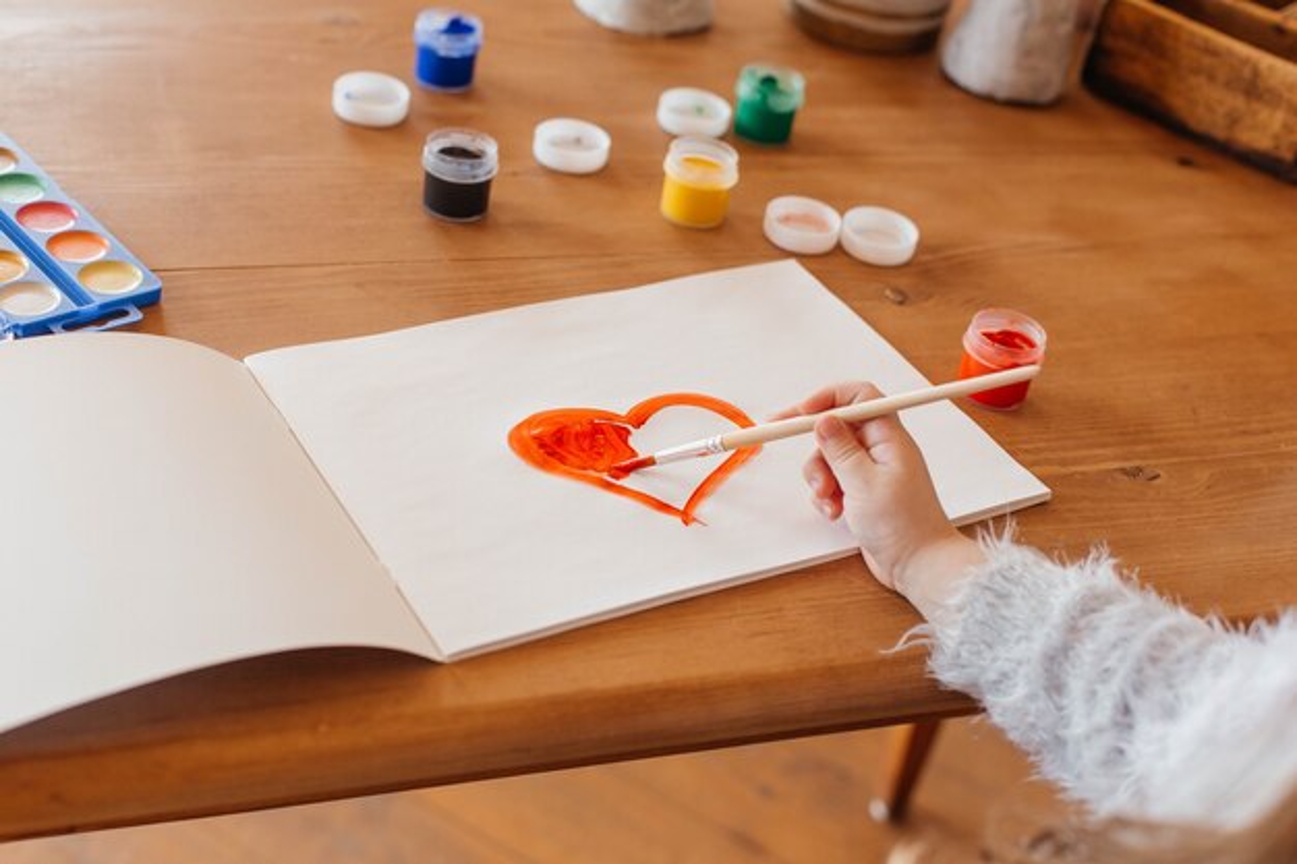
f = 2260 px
Is it the paintbrush or the jar of yellow paint near (x=699, y=181) that's farther from the camera? Return JSON. Answer: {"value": "jar of yellow paint"}
At what distance from the camera does the jar of black paint near (x=458, y=173) appear, in cm? Return JSON. Answer: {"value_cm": 99.3}
How far from the camera would you say the open paint jar near (x=1001, y=353) is, in cm? Return JSON. Answer: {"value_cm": 93.9}
How far back from the lens is the spot at (x=1117, y=373), in cm? Return JSON. Answer: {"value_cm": 98.7}
What's the distance from my viewpoint to the sketchbook page near (x=614, y=361), in cm? Return JSON. Answer: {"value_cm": 93.1}
Check: the spot at (x=73, y=707) nearer than 40 cm to camera? Return JSON. Answer: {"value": false}
how far away is the spot at (x=599, y=591) from the camera in this shot
Give it in cm. Return JSON. Answer: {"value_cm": 81.3}
